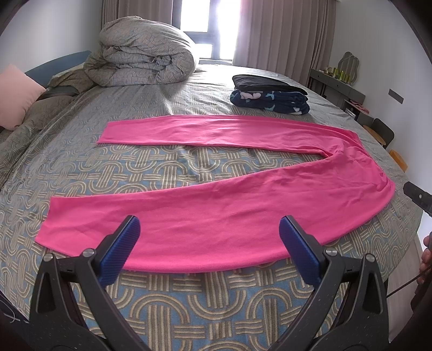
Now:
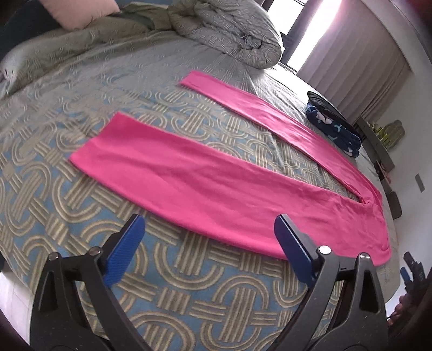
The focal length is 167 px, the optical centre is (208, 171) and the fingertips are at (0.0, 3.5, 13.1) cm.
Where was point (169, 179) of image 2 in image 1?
[89, 233]
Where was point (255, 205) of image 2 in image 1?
[160, 228]
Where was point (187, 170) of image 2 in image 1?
[99, 221]
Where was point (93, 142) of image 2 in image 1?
[44, 224]
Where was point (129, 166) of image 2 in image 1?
[66, 233]
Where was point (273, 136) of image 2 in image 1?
[187, 147]
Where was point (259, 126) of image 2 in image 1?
[170, 145]
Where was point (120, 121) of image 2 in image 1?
[55, 202]
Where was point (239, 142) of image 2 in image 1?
[146, 174]
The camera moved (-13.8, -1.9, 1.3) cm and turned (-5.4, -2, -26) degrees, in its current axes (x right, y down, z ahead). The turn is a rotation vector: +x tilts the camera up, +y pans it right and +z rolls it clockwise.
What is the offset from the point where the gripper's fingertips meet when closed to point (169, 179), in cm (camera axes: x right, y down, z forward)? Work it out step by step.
Match in image 1: (89, 233)
Lens distortion: too large to triangulate
Depth: about 17.5 cm
Right of the camera = (x - centre x) * depth / focal length = (169 - 208) * 17.5 / 167 = -4.1 cm
Down from the camera = (y - centre y) * depth / focal length = (179 - 171) * 17.5 / 167 = 0.8 cm
Offset = (right, down, depth) - fingertips = (-4.1, 0.8, 17.5) - (0.0, 3.5, 13.1) = (-4.1, -2.7, 4.4) cm
Between the fingers? no
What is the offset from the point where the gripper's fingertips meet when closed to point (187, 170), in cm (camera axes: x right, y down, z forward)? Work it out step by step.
Match in image 1: (99, 221)
Lens distortion: too large to triangulate
Depth: about 18.9 cm
Right of the camera = (x - centre x) * depth / focal length = (187 - 208) * 18.9 / 167 = -2.4 cm
Down from the camera = (y - centre y) * depth / focal length = (170 - 171) * 18.9 / 167 = -0.1 cm
Offset = (right, down, depth) - fingertips = (-2.4, -0.1, 18.9) - (0.0, 3.5, 13.1) = (-2.4, -3.6, 5.8) cm
Between the fingers? no
